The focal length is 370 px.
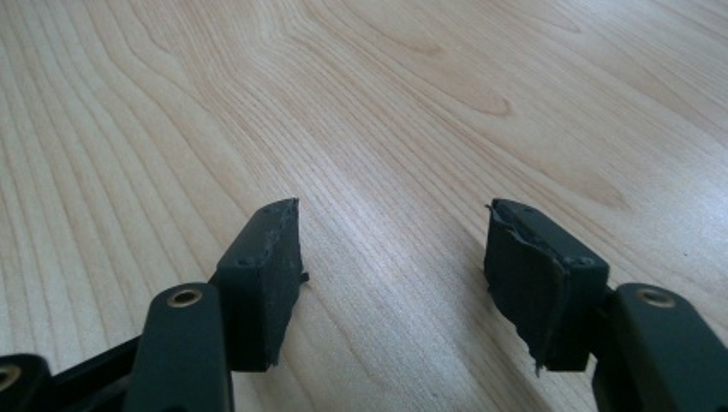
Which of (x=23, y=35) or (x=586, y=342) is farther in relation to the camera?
(x=23, y=35)

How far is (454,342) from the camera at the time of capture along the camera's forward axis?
9.8 centimetres

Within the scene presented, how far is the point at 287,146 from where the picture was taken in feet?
0.432

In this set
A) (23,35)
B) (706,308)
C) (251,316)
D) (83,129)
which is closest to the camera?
(251,316)

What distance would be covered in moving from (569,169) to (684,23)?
0.112 metres

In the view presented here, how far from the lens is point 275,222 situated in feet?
0.255

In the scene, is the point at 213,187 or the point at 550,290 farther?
the point at 213,187

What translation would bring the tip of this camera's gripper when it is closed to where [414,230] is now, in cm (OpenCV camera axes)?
(0.7, -0.1, 0.2)

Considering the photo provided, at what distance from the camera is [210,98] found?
144mm

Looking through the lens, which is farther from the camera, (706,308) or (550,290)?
(706,308)

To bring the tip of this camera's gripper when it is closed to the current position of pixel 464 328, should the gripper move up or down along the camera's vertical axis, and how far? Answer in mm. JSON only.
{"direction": "down", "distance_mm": 24}

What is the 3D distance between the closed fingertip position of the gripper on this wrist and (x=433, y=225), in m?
0.014

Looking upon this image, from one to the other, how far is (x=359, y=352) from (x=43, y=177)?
0.397 feet

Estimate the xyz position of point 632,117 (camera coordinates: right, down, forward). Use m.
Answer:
(0.102, -0.034, 0.139)

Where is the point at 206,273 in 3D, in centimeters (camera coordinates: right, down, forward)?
(-4.5, 1.9, 10.8)

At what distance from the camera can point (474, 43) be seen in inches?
6.36

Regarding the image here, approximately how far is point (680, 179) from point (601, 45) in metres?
0.071

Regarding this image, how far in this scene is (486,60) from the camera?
156 mm

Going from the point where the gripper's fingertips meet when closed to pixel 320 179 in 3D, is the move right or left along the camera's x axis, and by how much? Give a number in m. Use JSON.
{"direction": "left", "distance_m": 0.023}

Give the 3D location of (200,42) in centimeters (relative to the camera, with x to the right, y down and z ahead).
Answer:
(-7.1, -7.2, 16.2)

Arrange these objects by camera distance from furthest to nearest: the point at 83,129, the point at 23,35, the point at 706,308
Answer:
the point at 23,35 > the point at 83,129 > the point at 706,308

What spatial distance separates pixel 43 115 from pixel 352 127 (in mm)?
117

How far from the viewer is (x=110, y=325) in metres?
0.100

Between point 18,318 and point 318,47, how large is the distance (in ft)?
0.452

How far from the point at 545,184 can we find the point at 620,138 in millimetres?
38

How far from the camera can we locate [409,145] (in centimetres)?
13.2

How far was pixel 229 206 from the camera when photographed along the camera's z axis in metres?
0.119
